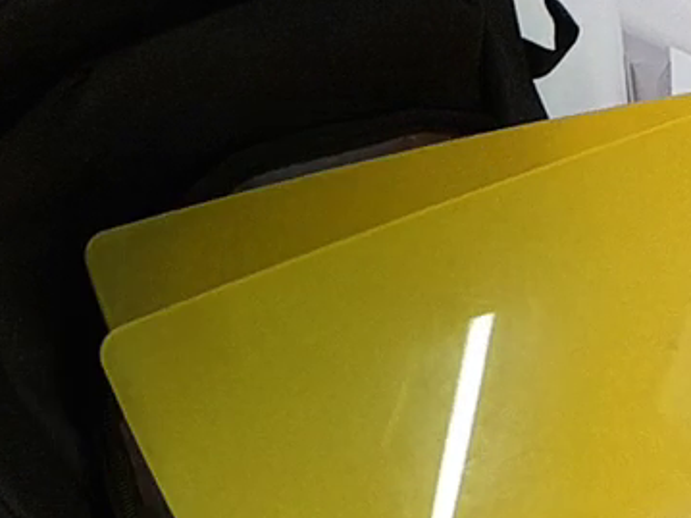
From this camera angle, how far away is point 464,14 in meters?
0.255

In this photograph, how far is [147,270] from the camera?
0.154m

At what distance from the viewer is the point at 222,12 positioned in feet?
0.663

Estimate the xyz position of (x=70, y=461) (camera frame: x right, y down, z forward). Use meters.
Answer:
(-0.084, 0.061, 0.181)

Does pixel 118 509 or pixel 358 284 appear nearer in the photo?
pixel 358 284

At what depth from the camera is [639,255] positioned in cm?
18.1

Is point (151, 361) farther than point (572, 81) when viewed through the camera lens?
No

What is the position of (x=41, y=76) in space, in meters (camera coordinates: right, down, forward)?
(-0.087, -0.054, 0.171)

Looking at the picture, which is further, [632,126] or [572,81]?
[572,81]

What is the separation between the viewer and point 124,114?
18.5 cm

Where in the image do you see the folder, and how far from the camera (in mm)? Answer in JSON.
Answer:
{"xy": [474, 468], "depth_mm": 173}

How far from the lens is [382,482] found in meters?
0.162

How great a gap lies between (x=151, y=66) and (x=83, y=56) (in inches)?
0.82

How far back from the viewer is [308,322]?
14.7 cm

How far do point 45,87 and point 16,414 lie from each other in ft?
0.315

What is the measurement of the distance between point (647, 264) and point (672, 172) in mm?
29

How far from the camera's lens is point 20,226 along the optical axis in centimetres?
17.1

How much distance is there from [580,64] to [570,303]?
1.077ft
